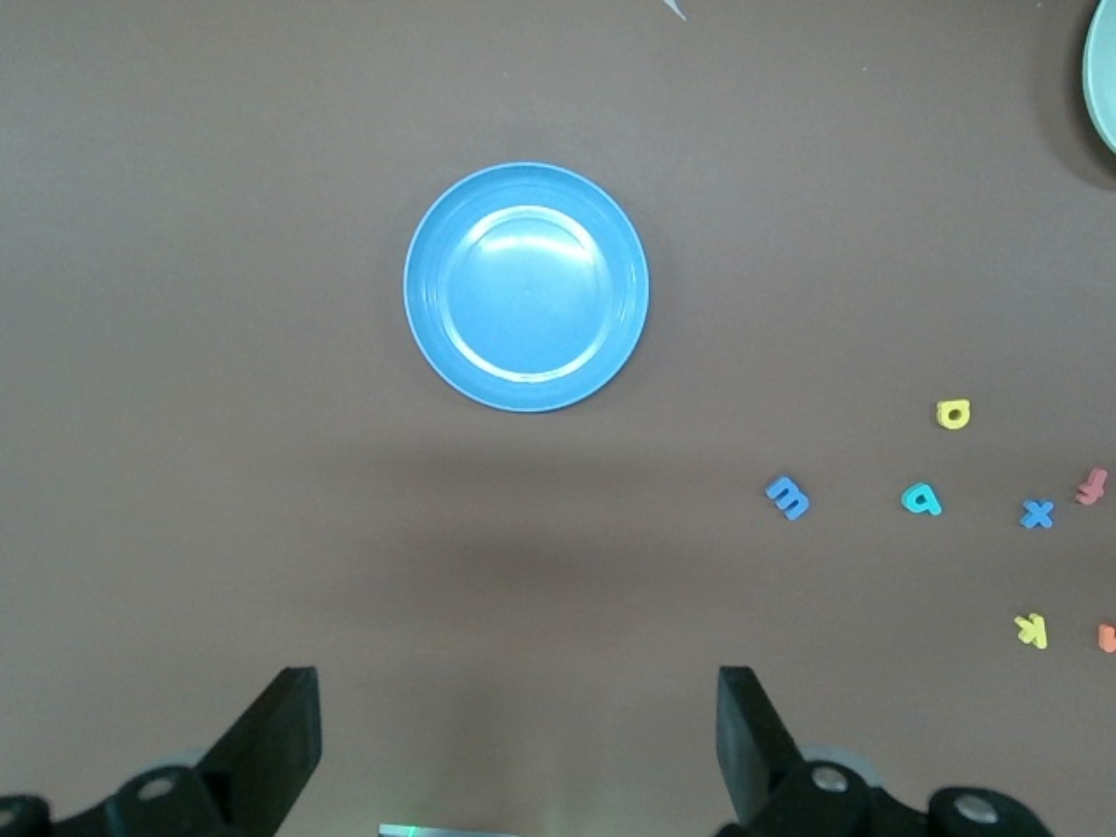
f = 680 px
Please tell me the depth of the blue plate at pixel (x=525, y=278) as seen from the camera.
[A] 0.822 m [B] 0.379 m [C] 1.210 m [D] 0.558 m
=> [D]
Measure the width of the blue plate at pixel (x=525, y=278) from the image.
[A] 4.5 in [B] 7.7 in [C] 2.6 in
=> [B]
